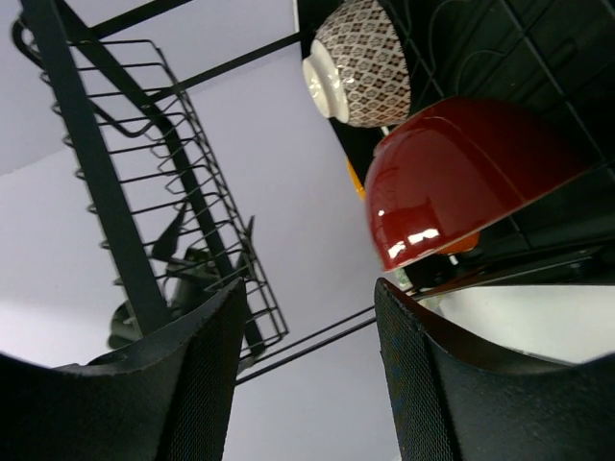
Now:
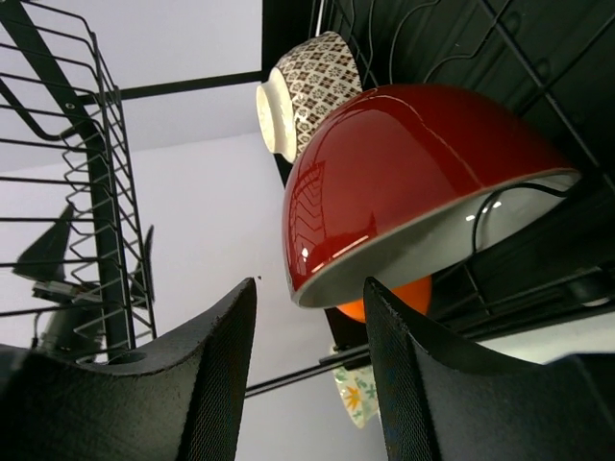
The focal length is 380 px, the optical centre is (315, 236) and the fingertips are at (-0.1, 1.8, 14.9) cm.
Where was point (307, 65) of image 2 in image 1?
[350, 39]
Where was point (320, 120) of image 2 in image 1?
[368, 89]
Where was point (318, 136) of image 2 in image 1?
[389, 150]
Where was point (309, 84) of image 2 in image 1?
[354, 57]
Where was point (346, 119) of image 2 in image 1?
[410, 137]
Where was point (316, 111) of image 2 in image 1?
[364, 82]
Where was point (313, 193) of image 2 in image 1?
[388, 197]
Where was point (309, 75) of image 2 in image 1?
[353, 49]
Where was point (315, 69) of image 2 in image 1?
[358, 42]
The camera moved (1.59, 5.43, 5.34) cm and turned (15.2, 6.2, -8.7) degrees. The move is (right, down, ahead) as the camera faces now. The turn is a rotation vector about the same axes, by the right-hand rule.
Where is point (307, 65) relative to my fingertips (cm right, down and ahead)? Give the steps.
In image 1: (350, 39)
Lens distortion: small
Without the rotation = (350, 39) rotated by (-15.2, -6.2, 8.7) degrees = (327, 158)
Shift in y = 158 - 65 = 93 px
Pixels from centre = 158 - 236 = -78 px
Depth = (focal length * move down - pixels from centre * move ahead) / shift = (380 * 5.43 - (-78) * 5.34) / 93 = (2063.4 - (-416.52)) / 93 = 2479.92 / 93 = 26.7 cm
Right of the camera = (x - centre x) * depth / focal length = (307 - 315) * 26.7 / 380 = -0.6 cm
Down from the camera = (y - centre y) * depth / focal length = (65 - 236) * 26.7 / 380 = -12.0 cm
From the fingertips = (right, down, depth) - fingertips = (-0.6, -12.0, 26.7) - (-0.1, 1.8, 14.9) = (-0.5, -13.8, 11.8) cm
Between the fingers? no
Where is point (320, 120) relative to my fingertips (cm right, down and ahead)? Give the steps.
In image 1: (368, 89)
Lens distortion: small
Without the rotation = (368, 89) rotated by (-15.2, -6.2, 8.7) degrees = (337, 203)
Shift in y = 203 - 120 = 83 px
Pixels from centre = 203 - 236 = -33 px
Depth = (focal length * move down - pixels from centre * move ahead) / shift = (380 * 5.43 - (-33) * 5.34) / 83 = (2063.4 - (-176.22)) / 83 = 2239.62 / 83 = 27.0 cm
Right of the camera = (x - centre x) * depth / focal length = (320 - 315) * 27.0 / 380 = 0.4 cm
Down from the camera = (y - centre y) * depth / focal length = (120 - 236) * 27.0 / 380 = -8.2 cm
From the fingertips = (right, down, depth) - fingertips = (0.4, -8.2, 27.0) - (-0.1, 1.8, 14.9) = (0.5, -10.0, 12.1) cm
Between the fingers? no
